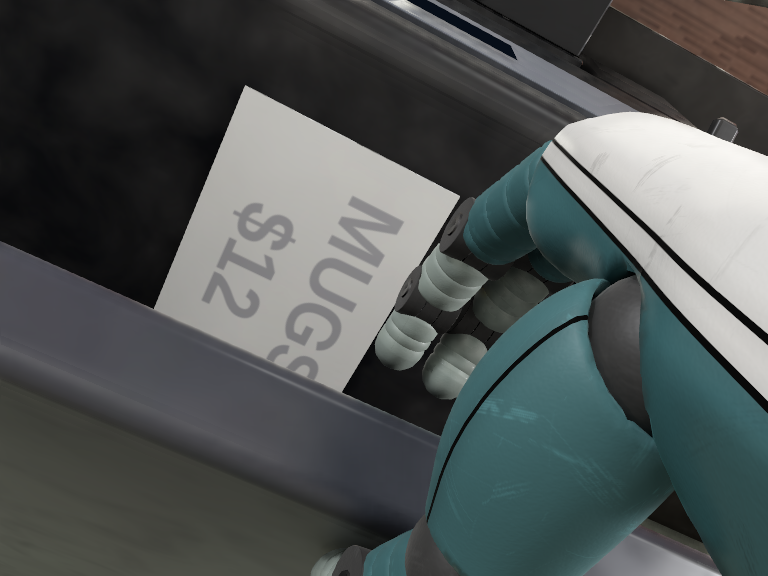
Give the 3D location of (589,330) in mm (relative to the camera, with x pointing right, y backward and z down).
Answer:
(26, -90, 5)

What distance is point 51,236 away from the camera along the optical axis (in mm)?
332

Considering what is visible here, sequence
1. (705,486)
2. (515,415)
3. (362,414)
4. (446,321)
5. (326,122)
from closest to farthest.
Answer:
(705,486) < (515,415) < (362,414) < (446,321) < (326,122)

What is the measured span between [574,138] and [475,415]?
0.181ft

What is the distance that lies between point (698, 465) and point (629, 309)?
0.072ft

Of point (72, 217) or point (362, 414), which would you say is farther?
point (72, 217)

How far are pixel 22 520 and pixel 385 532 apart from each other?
156 millimetres

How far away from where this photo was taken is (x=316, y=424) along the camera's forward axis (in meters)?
0.148

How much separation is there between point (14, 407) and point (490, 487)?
0.339ft

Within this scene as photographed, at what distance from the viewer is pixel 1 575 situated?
37.8 centimetres

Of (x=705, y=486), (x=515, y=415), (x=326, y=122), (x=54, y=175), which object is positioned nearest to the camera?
(x=705, y=486)

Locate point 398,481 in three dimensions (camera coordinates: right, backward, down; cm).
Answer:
(0.3, -14.9, 4.0)

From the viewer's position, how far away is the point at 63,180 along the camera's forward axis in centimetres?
31.8

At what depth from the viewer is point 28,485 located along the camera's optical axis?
0.649 feet

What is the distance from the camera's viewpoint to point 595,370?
8.6cm

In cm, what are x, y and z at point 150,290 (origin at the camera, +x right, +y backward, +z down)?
(-11.1, -34.2, 0.1)

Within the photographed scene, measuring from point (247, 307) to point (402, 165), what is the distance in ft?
0.335

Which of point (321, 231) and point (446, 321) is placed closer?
point (446, 321)

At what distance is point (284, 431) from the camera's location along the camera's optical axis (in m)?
0.145

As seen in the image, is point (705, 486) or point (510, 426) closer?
point (705, 486)

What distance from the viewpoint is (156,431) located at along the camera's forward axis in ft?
0.454

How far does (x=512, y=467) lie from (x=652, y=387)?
0.023 metres

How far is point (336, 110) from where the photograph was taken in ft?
0.966
